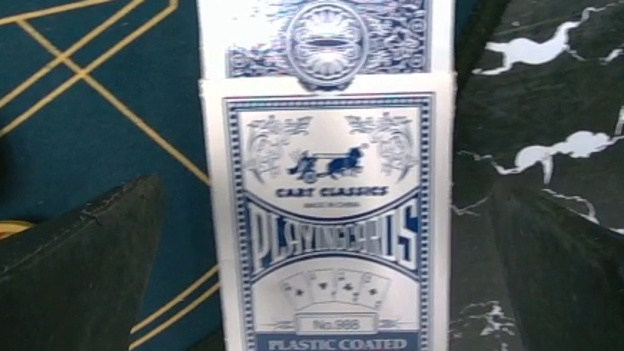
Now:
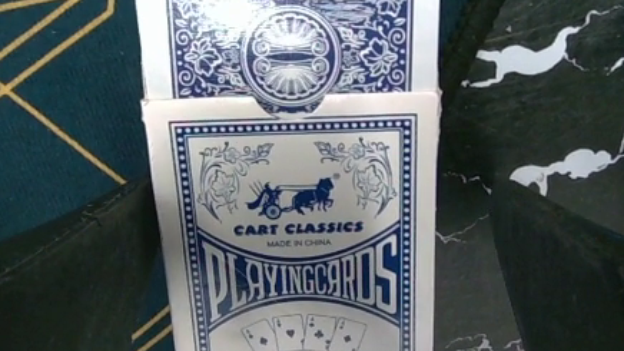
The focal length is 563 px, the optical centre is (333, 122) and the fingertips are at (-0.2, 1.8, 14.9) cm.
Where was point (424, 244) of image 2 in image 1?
[440, 208]
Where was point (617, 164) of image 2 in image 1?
[615, 145]
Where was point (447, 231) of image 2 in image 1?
[461, 204]
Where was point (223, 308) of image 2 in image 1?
[265, 262]
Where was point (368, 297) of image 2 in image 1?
[391, 254]
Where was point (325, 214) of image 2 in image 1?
[354, 179]
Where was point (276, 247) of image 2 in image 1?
[312, 208]
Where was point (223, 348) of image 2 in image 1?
[265, 299]
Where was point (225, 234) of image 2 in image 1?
[268, 196]
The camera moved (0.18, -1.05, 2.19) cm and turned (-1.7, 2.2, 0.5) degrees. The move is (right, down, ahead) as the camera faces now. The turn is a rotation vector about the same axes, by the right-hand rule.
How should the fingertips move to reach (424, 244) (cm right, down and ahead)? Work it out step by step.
Match in image 1: (440, 208)
Lens distortion: small
Without the rotation = (440, 208) rotated by (1.7, -2.2, -0.5) degrees = (418, 190)
Parallax in y = 190 - 244 = -54 px
Pixels from centre = 190 - 122 = 68 px
Depth = (focal length · move down - pixels from centre · move ahead) / parallax = (563 · (-1.05) - 68 · 2.19) / (-54) = (-591.15 - 148.92) / (-54) = -740.07 / (-54) = 13.7 cm
Right of the camera = (x - centre x) · depth / focal length = (424 - 333) · 13.7 / 563 = 2.2 cm
Down from the camera = (y - centre y) · depth / focal length = (244 - 122) · 13.7 / 563 = 3.0 cm
Offset = (right, down, depth) - fingertips = (2.2, 3.0, 13.7) - (-0.2, 1.8, 14.9) = (2.4, 1.2, -1.2) cm
Would the fingertips close on that exact spot? maybe
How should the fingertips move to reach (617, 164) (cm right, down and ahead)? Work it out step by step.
Match in image 1: (615, 145)
Lens distortion: small
Without the rotation = (615, 145) rotated by (1.7, -2.2, -0.5) degrees = (588, 126)
Parallax in y = 126 - 164 = -38 px
Pixels from centre = 126 - 122 = 4 px
Depth = (focal length · move down - pixels from centre · move ahead) / parallax = (563 · (-1.05) - 4 · 2.19) / (-38) = (-591.15 - 8.76) / (-38) = -599.91 / (-38) = 15.8 cm
Right of the camera = (x - centre x) · depth / focal length = (617 - 333) · 15.8 / 563 = 8.0 cm
Down from the camera = (y - centre y) · depth / focal length = (164 - 122) · 15.8 / 563 = 1.2 cm
Offset = (right, down, depth) - fingertips = (8.0, 1.2, 15.8) - (-0.2, 1.8, 14.9) = (8.2, -0.6, 0.9) cm
Would the fingertips close on that exact spot? no
